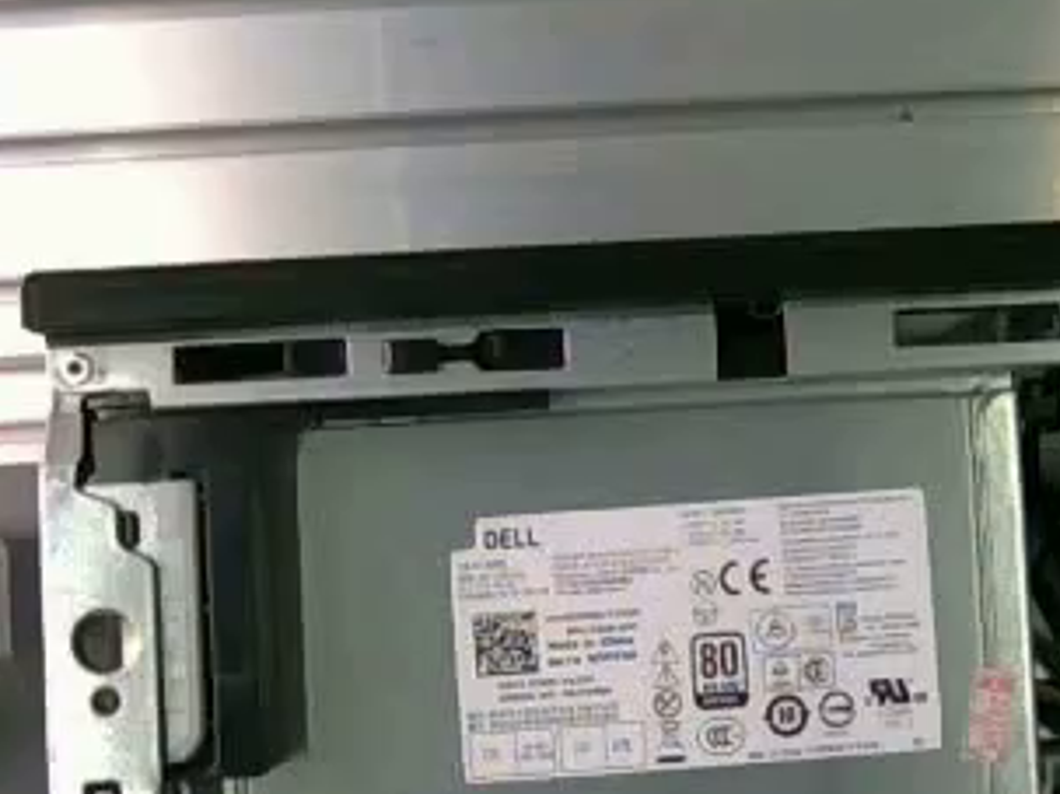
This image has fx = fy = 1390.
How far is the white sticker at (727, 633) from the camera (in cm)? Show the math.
True span ≈ 7.7 cm
Edges: (455, 653), (933, 619)
Span in the image = sqrt((933 - 455)^2 + (653 - 619)^2) = 479 px
Depth = focal length * true span / span in the image = 1390 * 7.7 / 479 = 22.3 cm
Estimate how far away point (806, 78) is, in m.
0.387
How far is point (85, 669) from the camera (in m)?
0.206
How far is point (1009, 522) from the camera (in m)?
0.224
